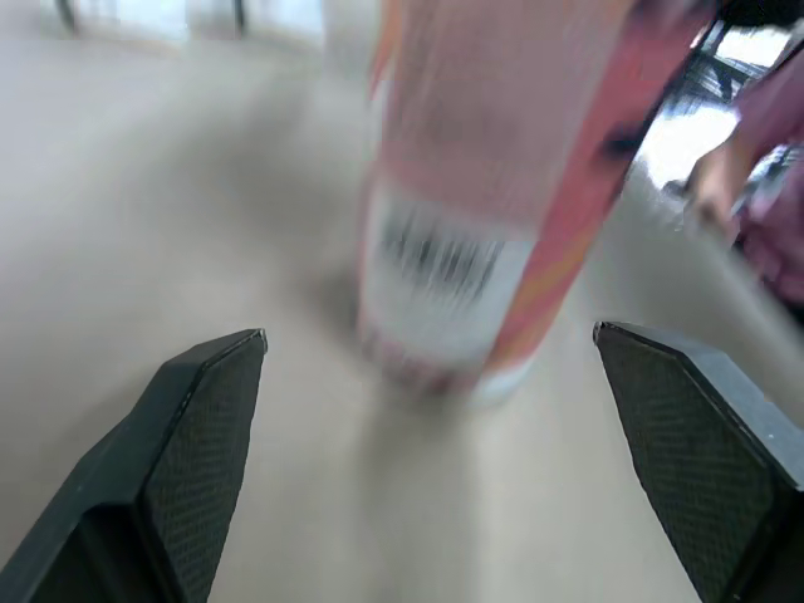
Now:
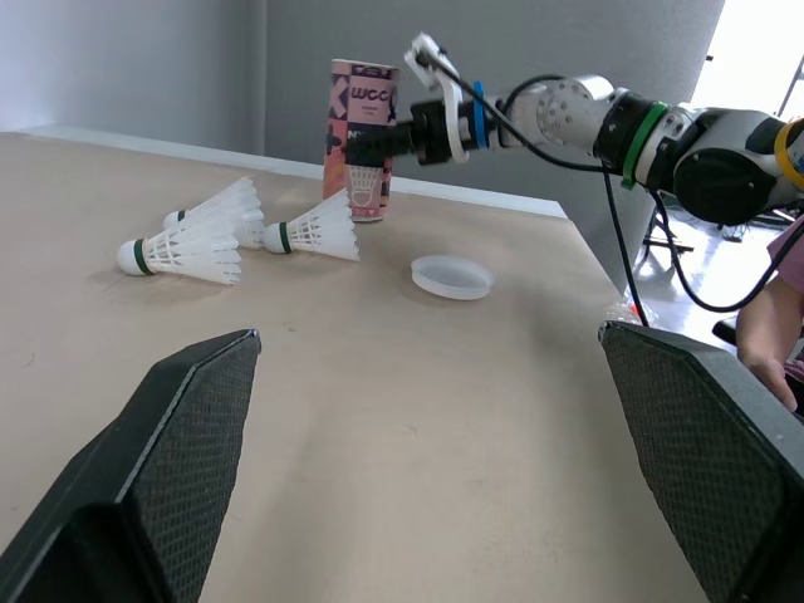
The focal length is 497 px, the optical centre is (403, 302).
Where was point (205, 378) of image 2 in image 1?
on the gripper
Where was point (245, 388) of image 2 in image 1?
on the gripper
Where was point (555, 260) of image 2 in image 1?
hidden
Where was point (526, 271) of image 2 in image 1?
hidden
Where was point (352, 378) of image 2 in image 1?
[332, 154]
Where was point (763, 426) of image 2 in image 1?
on the gripper
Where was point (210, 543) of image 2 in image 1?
on the gripper
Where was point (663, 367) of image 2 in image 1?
on the gripper
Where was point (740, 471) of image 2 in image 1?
on the gripper
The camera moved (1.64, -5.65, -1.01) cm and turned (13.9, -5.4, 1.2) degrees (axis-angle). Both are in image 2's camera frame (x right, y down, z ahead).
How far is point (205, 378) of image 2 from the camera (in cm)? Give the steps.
Match in image 1: it moves with the camera, so can't triangulate
Estimated depth: about 7.5 cm
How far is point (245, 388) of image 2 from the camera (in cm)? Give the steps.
Match in image 1: it moves with the camera, so can't triangulate
Estimated depth: about 9.4 cm
